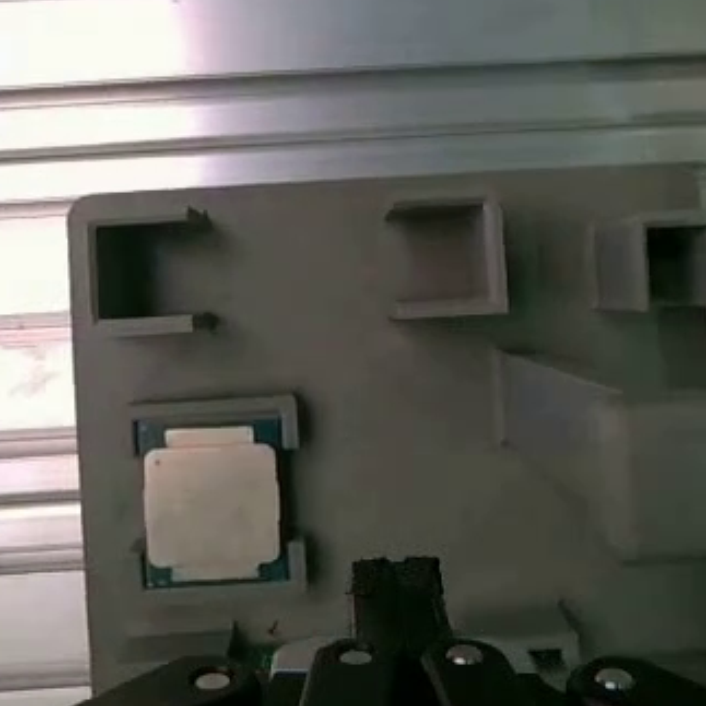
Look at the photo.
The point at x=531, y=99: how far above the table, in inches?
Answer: 0 inches
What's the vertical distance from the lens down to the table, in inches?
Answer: 12 inches
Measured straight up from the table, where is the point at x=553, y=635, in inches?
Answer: 1 inch
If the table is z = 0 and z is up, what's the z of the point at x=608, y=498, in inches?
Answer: 6 inches
